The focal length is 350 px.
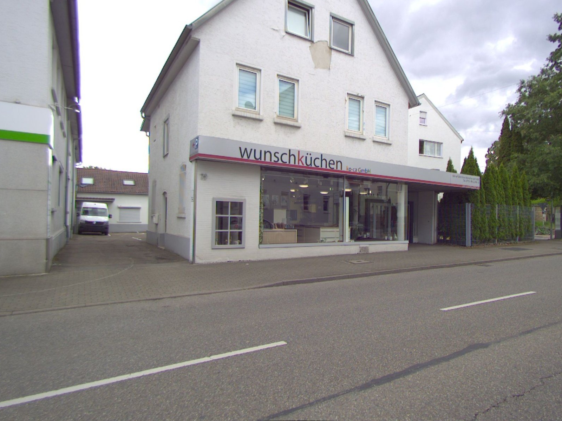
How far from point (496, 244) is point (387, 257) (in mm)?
8669

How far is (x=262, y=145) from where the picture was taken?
35.6 ft

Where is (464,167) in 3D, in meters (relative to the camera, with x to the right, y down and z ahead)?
(9.58, -2.19, 17.58)

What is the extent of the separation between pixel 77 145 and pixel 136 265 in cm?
2227

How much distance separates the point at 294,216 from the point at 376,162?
31.3 ft

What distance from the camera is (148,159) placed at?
17907mm

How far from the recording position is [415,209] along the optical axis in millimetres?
19602

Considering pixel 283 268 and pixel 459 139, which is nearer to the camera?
pixel 283 268

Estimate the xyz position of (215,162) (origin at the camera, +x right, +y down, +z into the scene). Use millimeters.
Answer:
(-1983, -1393, 10623)

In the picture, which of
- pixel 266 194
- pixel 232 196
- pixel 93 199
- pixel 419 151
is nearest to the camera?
pixel 232 196

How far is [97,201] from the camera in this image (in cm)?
2897

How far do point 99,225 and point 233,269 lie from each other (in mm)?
22005

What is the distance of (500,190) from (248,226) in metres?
15.3

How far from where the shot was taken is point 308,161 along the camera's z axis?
11713 millimetres

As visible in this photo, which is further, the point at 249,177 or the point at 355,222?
the point at 355,222

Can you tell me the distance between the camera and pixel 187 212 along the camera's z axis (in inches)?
433

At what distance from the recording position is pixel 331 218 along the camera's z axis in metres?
18.8

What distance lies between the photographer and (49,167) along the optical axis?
10.3m

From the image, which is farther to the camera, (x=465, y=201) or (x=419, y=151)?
(x=419, y=151)

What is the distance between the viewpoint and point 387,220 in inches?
732

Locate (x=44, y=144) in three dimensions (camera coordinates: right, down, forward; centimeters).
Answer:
(-562, -151, 861)

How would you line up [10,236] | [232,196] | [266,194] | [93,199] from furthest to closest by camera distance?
[93,199] → [266,194] → [232,196] → [10,236]

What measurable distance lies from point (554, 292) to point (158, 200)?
45.5ft
